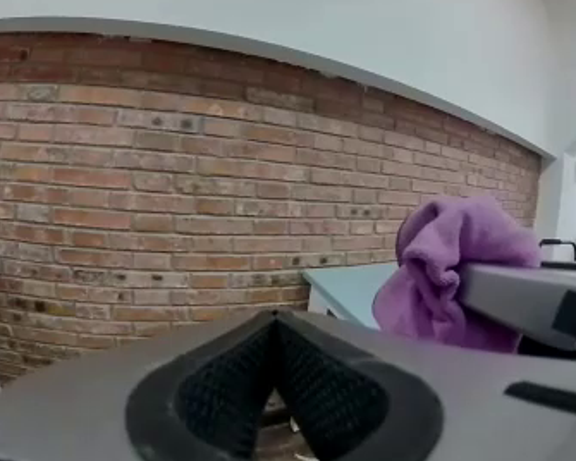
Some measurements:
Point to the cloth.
x=439, y=260
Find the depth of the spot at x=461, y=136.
43.8 in
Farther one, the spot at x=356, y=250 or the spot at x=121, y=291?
the spot at x=356, y=250
